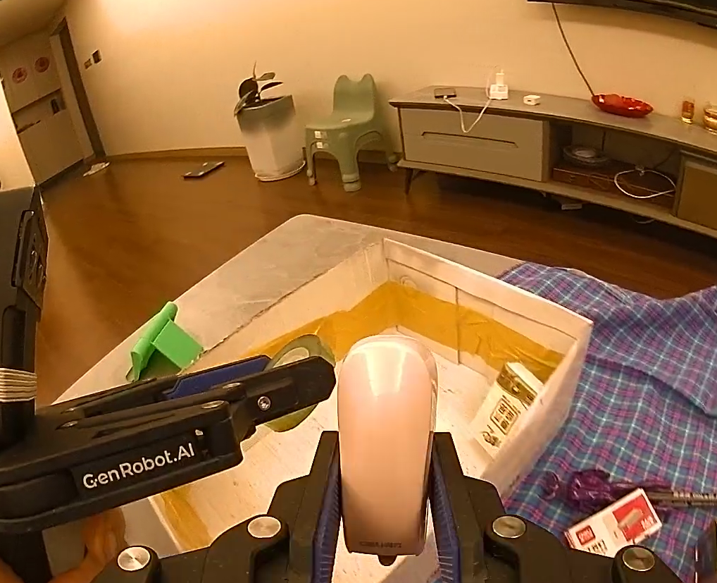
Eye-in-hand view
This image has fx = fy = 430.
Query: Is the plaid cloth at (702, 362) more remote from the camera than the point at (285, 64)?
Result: Nope
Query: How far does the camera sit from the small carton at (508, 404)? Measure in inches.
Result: 12.7 inches
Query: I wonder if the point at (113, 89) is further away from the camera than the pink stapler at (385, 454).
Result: Yep
